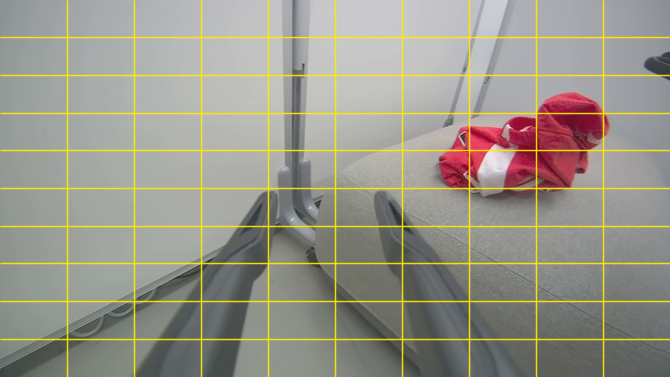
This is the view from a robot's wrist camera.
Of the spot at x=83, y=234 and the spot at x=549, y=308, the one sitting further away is the spot at x=83, y=234.
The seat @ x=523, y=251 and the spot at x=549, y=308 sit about 7 centimetres from each other.
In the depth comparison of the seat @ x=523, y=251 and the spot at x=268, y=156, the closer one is the seat @ x=523, y=251.
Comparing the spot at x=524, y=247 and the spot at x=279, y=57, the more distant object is the spot at x=279, y=57.
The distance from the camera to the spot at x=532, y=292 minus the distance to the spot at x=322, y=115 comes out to -46 centimetres.
